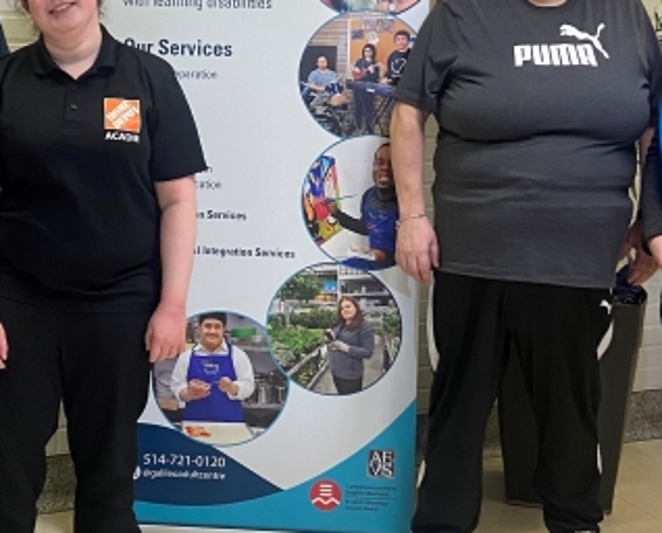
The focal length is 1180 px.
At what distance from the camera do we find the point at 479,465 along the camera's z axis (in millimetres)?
2880

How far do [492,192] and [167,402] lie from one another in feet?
3.27

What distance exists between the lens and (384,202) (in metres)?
2.92

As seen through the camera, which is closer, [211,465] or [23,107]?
[23,107]

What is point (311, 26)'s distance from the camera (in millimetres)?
2842

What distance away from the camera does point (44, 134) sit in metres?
2.29

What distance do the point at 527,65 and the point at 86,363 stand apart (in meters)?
1.15

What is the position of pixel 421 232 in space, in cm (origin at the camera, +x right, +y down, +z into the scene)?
(21, -8, 277)

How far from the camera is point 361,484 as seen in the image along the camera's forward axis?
307 centimetres

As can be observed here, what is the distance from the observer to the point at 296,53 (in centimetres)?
285

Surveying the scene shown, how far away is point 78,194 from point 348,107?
2.69 ft

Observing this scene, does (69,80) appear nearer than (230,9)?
Yes

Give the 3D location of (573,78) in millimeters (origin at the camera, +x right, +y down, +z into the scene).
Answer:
(529, -413, 2613)

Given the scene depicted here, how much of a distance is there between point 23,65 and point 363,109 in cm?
87

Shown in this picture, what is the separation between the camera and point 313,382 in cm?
301

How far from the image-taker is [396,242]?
2.90 metres

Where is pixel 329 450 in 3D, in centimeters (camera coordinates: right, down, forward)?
(0, 47, 305)

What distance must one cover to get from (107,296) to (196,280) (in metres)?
0.57

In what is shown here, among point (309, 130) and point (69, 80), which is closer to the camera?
point (69, 80)

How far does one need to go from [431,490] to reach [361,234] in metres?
0.64

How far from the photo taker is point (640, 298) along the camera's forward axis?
3.16 metres
